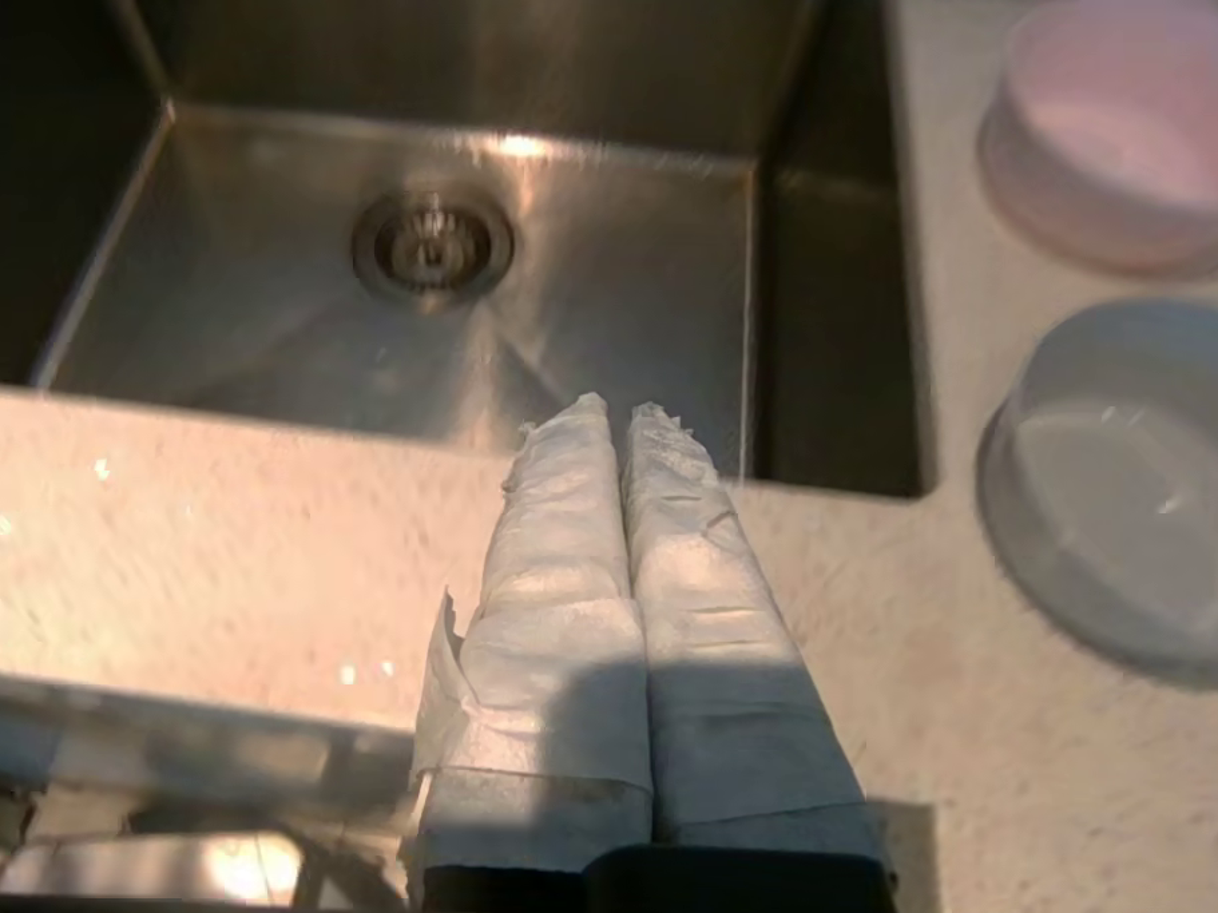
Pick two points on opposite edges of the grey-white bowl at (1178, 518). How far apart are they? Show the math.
True span ≈ 12.4 cm
Edge pixels: (1178, 301), (1178, 681)
Span in the image = 681 - 301 = 380 px
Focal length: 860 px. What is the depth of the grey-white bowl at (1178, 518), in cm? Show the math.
Depth = focal length × true span / span in the image = 860 × 12.4 / 380 = 28.1 cm
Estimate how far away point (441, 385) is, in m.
0.593
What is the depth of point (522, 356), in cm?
60.4
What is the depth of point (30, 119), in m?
0.555
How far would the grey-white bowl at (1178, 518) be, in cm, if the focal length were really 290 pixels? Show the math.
Depth = focal length × true span / span in the image = 290 × 12.4 / 380 = 9.5 cm
